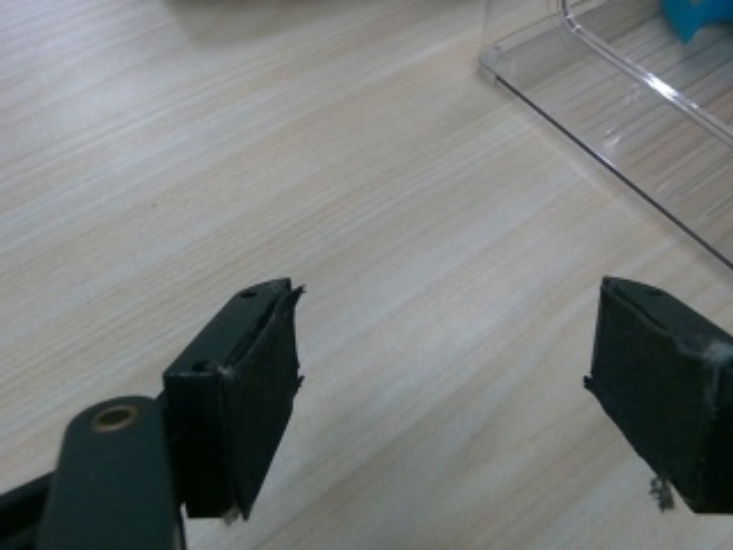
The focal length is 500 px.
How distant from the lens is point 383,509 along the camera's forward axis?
116 millimetres

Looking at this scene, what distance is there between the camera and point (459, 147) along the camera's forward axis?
172 mm

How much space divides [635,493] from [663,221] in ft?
0.283

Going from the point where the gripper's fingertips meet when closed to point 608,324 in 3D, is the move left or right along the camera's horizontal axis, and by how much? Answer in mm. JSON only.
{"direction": "right", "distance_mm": 22}

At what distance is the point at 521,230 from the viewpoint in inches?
6.03

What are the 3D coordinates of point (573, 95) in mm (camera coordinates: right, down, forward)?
(79, -69, 183)

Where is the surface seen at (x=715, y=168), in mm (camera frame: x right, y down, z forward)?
(122, -37, 163)

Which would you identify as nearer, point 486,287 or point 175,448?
point 175,448

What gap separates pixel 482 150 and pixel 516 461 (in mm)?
103

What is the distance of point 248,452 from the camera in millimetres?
77

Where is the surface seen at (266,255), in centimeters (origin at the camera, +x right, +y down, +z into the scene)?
(-2.9, -0.6, 15.3)

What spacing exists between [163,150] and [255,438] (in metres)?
0.129

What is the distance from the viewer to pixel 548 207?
0.517ft

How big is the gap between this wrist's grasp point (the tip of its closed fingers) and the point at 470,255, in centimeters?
4.2

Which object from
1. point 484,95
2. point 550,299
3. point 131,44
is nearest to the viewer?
point 550,299

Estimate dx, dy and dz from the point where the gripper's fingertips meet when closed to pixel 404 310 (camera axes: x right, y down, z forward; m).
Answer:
(-0.008, 0.003, 0.029)

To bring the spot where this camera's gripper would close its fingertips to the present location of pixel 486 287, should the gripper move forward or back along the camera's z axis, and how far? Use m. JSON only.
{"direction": "forward", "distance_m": 0.032}

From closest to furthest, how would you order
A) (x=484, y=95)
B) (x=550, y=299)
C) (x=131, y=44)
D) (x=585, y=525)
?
(x=585, y=525), (x=550, y=299), (x=484, y=95), (x=131, y=44)

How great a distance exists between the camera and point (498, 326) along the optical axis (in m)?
0.137

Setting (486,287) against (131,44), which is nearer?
(486,287)

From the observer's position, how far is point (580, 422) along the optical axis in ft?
0.404

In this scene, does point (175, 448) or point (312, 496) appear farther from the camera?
point (312, 496)

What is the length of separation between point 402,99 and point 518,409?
0.119 meters

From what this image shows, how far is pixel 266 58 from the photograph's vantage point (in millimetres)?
199

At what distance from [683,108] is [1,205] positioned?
0.238 metres

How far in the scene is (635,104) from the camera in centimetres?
18.0

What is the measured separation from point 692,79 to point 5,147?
10.00 inches
